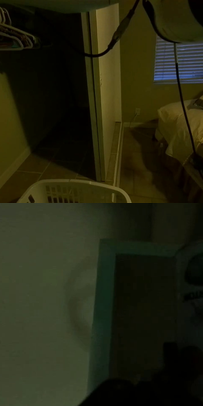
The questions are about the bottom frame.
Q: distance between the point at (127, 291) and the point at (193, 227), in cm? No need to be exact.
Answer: 9 centimetres
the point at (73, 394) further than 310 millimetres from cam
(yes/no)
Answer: yes
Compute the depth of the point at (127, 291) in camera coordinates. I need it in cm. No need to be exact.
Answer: 30 centimetres
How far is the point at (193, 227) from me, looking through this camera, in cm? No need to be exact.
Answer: 23 centimetres
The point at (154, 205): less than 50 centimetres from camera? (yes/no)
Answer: yes
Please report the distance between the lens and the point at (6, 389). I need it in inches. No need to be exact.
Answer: 24 inches
